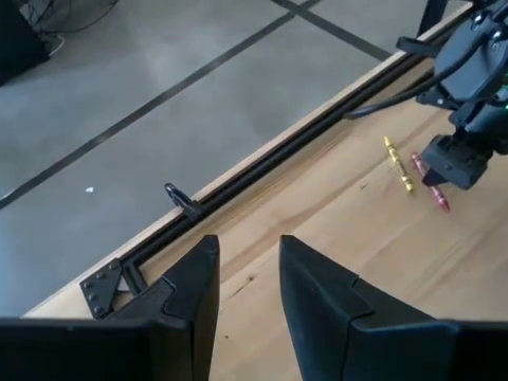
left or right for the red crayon Right.
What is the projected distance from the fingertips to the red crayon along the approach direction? Approximately 12 inches.
